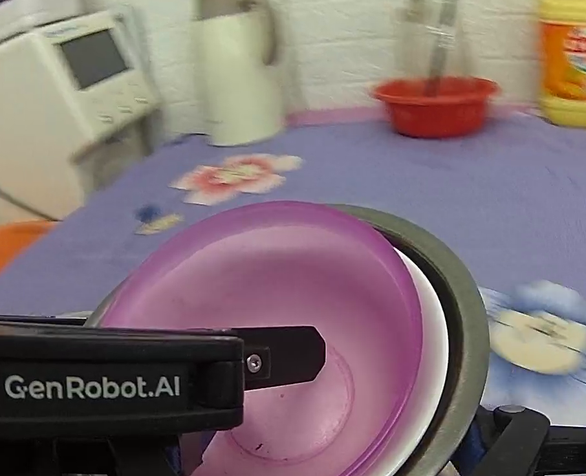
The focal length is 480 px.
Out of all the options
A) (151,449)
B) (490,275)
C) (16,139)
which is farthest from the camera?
(16,139)

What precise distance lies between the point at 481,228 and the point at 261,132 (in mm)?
443

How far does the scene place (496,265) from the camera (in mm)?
340

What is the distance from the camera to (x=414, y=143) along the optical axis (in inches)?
24.57

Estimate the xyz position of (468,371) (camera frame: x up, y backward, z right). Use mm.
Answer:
(-32, -107, 42)

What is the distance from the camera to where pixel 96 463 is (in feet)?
0.26

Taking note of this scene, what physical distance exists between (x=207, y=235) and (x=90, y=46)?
0.75m

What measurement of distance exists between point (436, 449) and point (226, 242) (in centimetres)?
9.5

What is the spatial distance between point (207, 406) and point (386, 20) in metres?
0.77

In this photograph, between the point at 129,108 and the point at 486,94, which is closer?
the point at 486,94

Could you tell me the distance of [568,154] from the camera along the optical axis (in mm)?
516

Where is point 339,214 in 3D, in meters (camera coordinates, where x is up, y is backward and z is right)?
(0.007, -0.149, 0.014)

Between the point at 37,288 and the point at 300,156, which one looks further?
the point at 300,156

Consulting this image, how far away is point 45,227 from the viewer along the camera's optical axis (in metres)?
0.80

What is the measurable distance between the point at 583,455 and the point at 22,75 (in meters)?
0.84

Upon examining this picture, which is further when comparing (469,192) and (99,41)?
(99,41)

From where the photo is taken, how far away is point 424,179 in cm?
50.6

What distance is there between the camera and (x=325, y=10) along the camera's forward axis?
29.23 inches

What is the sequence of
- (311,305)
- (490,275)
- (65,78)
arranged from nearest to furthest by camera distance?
1. (311,305)
2. (490,275)
3. (65,78)

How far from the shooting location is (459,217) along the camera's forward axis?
0.42 m

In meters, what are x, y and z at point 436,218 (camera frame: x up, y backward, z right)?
(0.019, -0.421, 0.128)

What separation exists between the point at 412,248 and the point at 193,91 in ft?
2.68

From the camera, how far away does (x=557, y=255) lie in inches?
13.26
